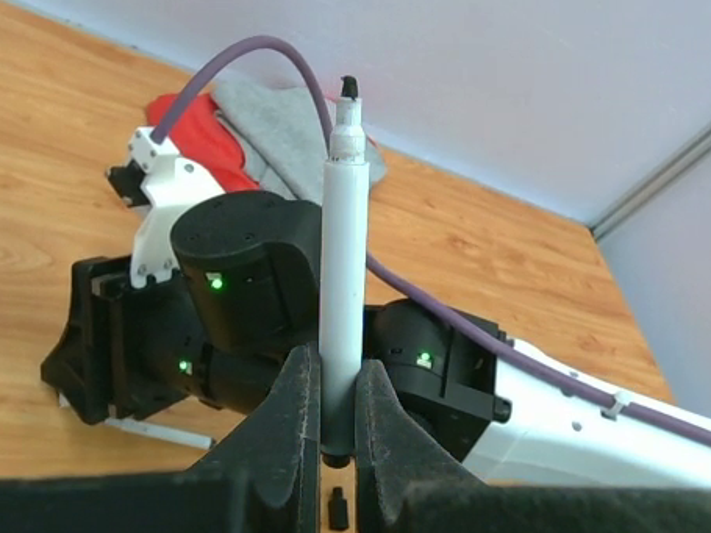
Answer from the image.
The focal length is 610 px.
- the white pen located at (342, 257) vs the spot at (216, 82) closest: white pen located at (342, 257)
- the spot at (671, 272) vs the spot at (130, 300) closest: spot at (130, 300)
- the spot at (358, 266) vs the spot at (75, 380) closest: spot at (358, 266)
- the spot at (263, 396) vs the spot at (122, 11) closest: spot at (263, 396)
